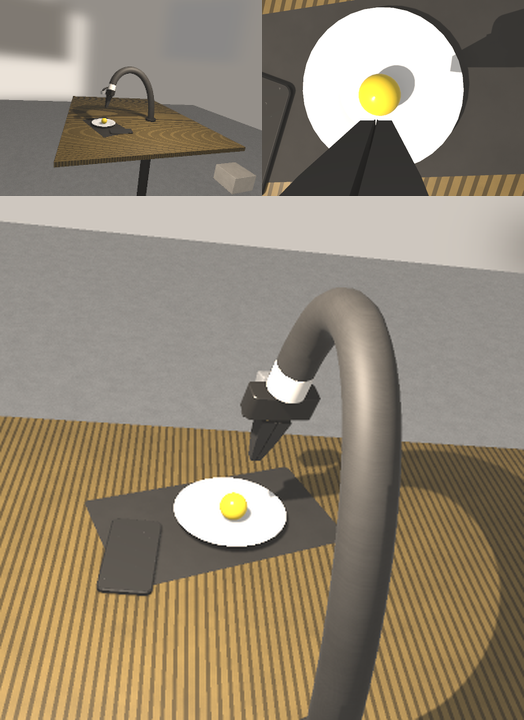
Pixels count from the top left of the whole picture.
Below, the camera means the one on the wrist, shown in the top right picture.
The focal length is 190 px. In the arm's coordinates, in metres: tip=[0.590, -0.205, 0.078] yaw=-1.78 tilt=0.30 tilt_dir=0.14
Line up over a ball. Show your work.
Ball: at (379, 94)
Going straight down, the gripper lands at: (397, 107)
Error right in the image ≈ -0.012 m
Error up in the image ≈ 0.015 m
Image right, in the arm's axes = (cos(yaw), sin(yaw)) = (cos(-1.78), sin(-1.78)) = (-0.208, -0.978)
Image up, in the arm's axes = (-sin(yaw), cos(yaw)) = (0.978, -0.208)
Move = error right × image right + error up × image up = -0.012 × (-0.208, -0.978) + 0.015 × (0.978, -0.208) = (0.017, 0.009) m
New position = tip + move = (0.590, -0.205) + (0.017, 0.009) = (0.607, -0.196) m
Length of the move = √(0.017² + 0.009²) = 0.019 m
Lined up to begin with (within 0.02 m)? 0.019 < 0.02, so yes
